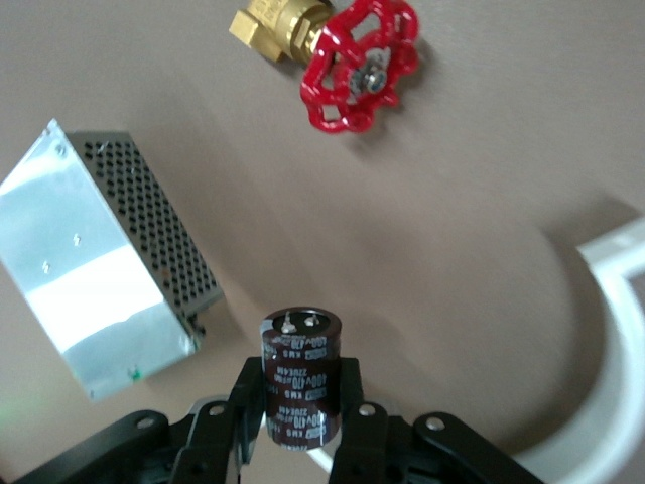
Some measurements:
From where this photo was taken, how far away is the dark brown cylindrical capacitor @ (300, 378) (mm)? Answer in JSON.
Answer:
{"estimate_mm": 136}
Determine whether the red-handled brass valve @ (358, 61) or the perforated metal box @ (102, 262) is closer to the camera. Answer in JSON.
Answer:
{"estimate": "red-handled brass valve"}
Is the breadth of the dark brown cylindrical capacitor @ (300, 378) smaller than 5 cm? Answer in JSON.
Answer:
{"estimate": true}
